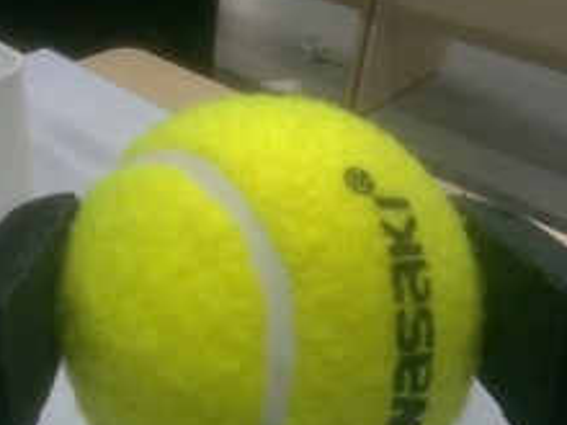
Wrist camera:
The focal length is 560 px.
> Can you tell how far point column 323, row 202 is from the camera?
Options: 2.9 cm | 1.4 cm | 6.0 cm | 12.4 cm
6.0 cm
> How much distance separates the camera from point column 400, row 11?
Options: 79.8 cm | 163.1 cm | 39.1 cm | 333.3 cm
163.1 cm
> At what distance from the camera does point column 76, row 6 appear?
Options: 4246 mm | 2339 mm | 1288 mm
1288 mm
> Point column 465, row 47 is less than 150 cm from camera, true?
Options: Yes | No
No
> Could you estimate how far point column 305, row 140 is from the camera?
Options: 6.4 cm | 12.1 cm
6.4 cm
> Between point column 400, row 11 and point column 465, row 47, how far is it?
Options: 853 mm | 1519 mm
853 mm
